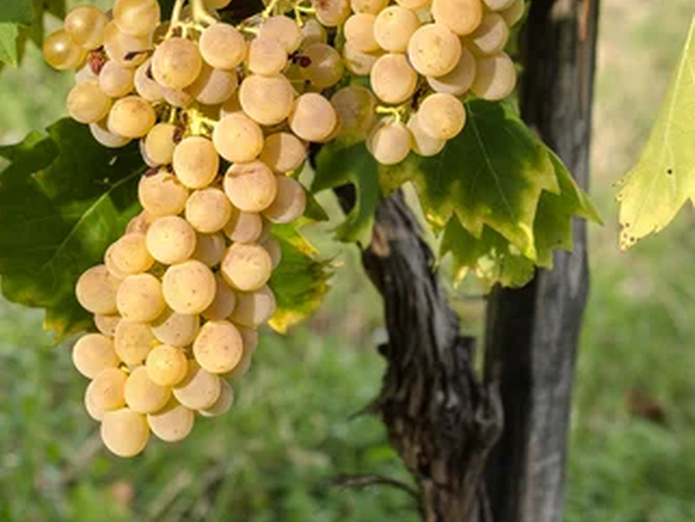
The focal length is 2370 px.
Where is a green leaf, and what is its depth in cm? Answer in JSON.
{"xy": [57, 215], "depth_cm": 78.0}
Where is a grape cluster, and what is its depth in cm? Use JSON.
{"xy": [191, 196], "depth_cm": 66.3}
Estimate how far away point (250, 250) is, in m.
0.666
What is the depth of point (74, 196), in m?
0.780
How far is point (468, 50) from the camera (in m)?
0.672
